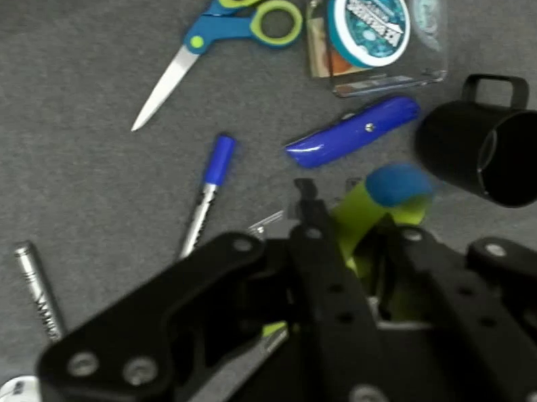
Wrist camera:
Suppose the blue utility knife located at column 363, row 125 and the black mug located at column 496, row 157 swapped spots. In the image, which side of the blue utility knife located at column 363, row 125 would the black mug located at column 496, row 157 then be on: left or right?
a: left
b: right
a
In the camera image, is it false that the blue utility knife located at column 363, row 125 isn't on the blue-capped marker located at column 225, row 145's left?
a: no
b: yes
a
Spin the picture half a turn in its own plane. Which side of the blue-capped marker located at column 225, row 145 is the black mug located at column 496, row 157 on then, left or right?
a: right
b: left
b
